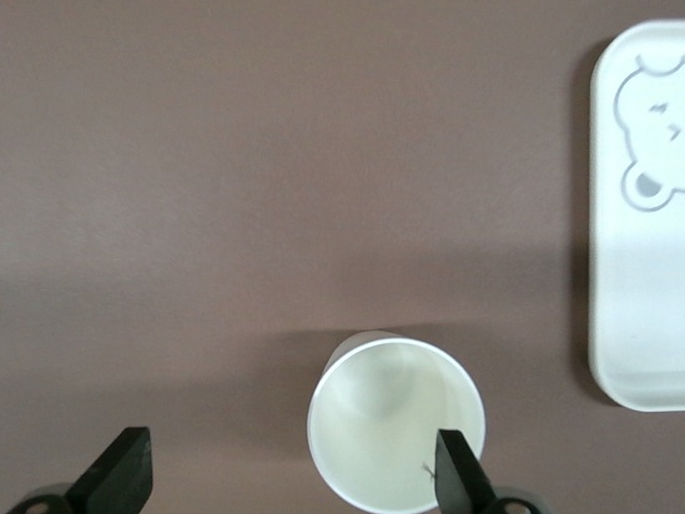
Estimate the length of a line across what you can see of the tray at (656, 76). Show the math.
True span ~ 22.1 cm
Opposite edges: (654, 21), (654, 409)
Apparent span = 409 - 21 = 388 px
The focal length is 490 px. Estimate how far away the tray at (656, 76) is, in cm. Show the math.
Depth = focal length * true span / apparent span = 490 * 22.1 / 388 = 27.9 cm
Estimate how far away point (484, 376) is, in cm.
28.9
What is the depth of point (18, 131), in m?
0.277
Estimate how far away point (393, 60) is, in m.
0.279
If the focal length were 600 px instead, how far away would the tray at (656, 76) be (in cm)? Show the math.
Depth = focal length * true span / apparent span = 600 * 22.1 / 388 = 34.2 cm
